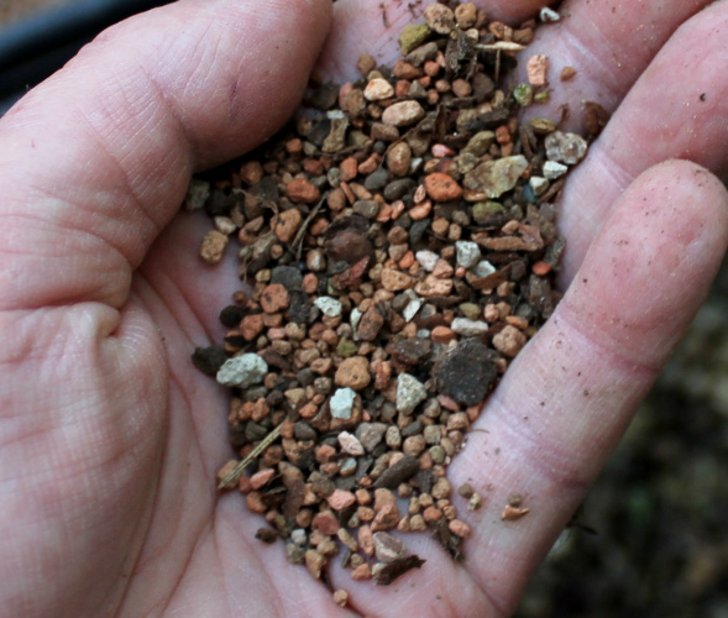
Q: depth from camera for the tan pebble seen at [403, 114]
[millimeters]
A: 141
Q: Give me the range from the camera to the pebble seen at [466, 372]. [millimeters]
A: 135
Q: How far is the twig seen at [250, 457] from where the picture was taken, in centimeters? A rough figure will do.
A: 14
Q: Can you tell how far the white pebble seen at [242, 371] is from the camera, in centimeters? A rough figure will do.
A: 14
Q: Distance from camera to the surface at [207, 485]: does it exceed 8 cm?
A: Yes
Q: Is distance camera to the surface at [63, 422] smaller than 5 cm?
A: No
